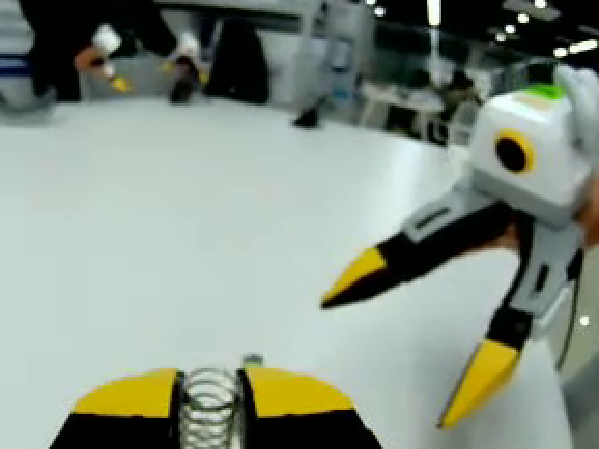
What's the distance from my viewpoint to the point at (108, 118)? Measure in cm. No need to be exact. 102
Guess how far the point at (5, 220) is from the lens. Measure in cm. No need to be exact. 41
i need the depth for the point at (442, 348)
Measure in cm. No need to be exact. 37
